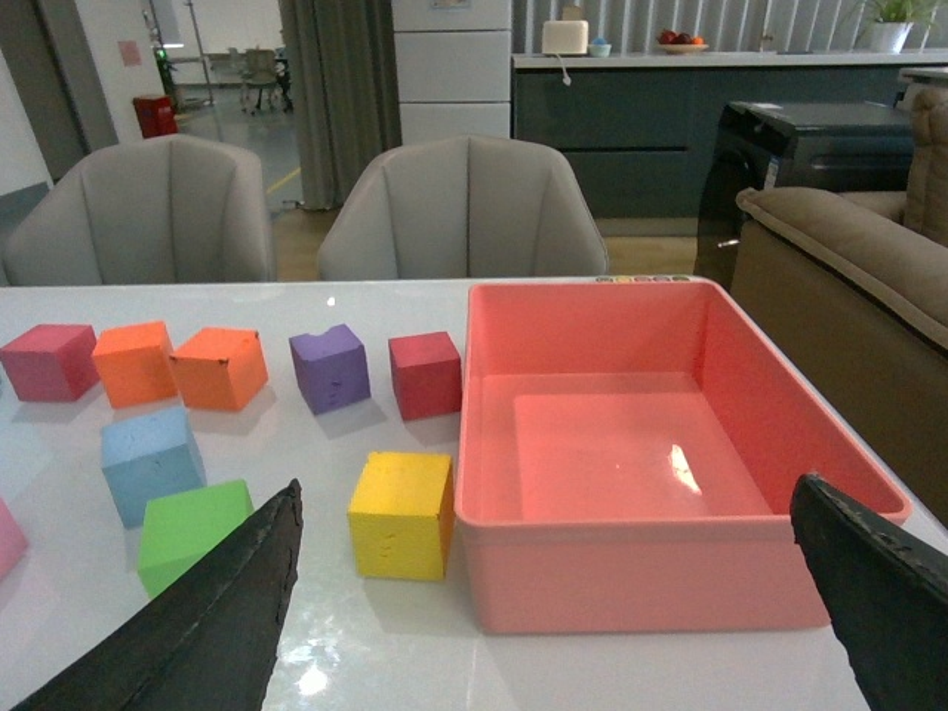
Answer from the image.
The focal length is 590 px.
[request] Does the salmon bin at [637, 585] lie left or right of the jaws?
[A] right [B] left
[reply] [A] right
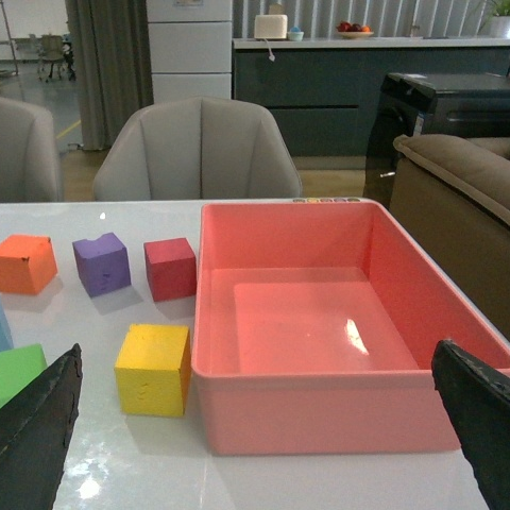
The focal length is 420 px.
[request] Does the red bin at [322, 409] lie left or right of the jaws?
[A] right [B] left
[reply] [A] right
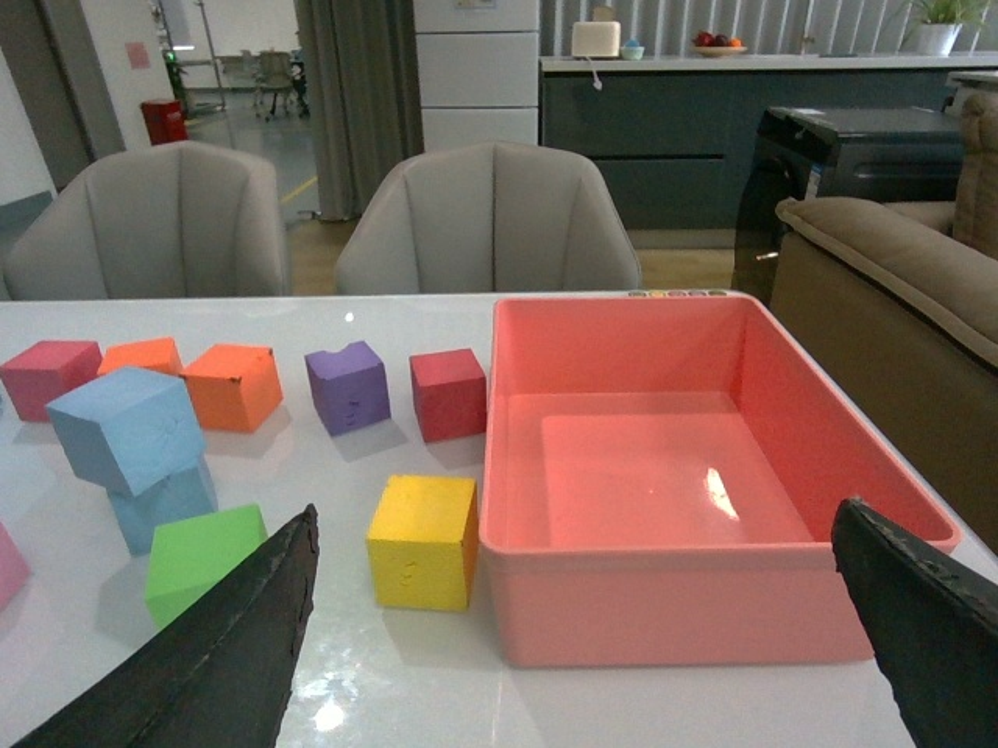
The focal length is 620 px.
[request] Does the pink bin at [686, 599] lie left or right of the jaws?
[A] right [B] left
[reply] [A] right
